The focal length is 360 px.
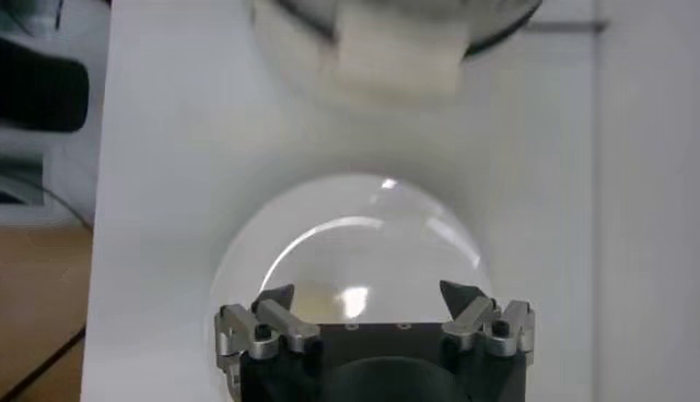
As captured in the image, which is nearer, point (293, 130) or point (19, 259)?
point (293, 130)

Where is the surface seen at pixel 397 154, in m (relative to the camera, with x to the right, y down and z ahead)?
(0.053, -0.063, 0.428)

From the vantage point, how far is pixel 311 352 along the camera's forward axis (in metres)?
0.149

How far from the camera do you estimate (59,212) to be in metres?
0.786

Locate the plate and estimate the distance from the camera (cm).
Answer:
[361,236], 41.0 cm

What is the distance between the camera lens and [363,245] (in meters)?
0.411

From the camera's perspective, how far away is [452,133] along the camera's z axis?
44.2 centimetres

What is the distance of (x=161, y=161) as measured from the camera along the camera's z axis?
38.4 centimetres

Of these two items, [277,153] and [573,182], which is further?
[573,182]

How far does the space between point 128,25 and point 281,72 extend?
6.70 inches

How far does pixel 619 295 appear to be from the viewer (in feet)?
1.506

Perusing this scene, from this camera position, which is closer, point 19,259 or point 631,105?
point 631,105

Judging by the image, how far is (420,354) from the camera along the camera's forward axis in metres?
0.146

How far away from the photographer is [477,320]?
0.162 meters

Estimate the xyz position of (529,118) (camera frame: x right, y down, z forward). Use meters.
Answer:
(0.228, -0.115, 0.462)

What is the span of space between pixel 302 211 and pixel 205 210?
0.343 ft

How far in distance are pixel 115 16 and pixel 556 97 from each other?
1.757 ft

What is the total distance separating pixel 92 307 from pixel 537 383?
515 millimetres
